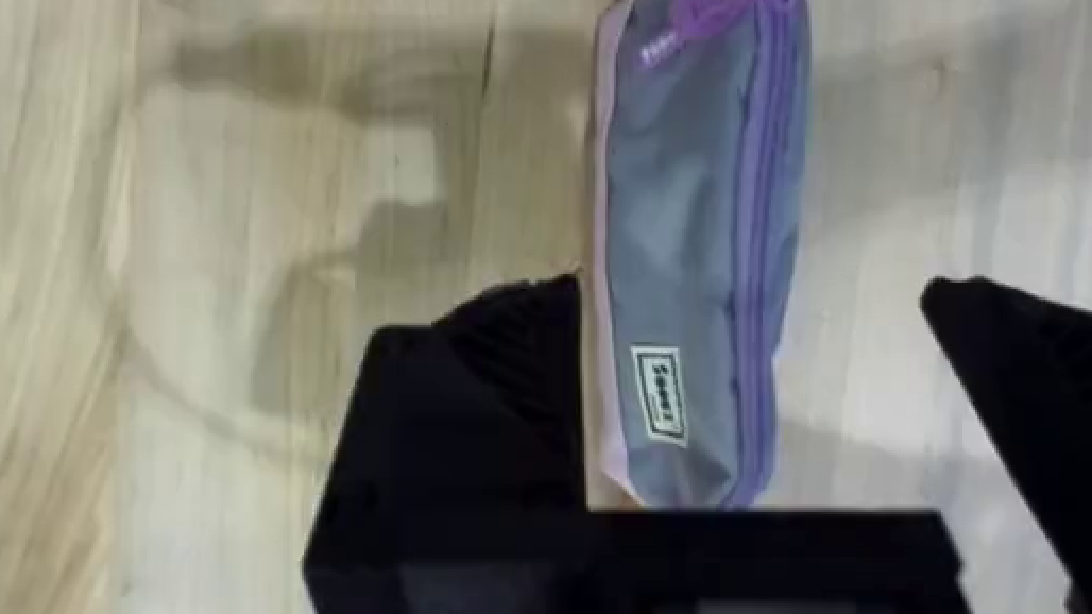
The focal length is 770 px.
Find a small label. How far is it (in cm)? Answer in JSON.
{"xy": [657, 357], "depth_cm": 29.6}
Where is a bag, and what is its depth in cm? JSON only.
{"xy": [704, 37], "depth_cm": 25.8}
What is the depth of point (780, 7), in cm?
25.1
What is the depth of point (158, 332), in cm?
31.9
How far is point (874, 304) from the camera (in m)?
0.37
